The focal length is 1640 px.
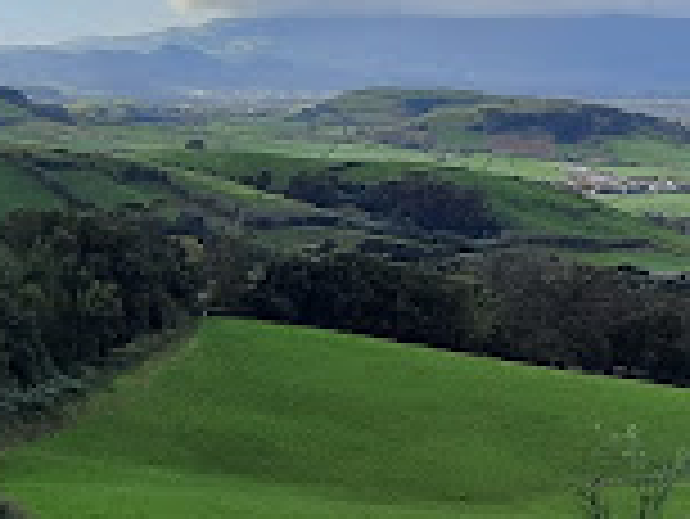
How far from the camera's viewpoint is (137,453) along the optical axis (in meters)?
73.2

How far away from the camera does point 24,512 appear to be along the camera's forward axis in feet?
189

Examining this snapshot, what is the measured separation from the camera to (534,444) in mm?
78180

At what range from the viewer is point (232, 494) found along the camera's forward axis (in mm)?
65792

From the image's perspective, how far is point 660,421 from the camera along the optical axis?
257 feet

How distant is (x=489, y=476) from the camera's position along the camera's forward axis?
73934mm
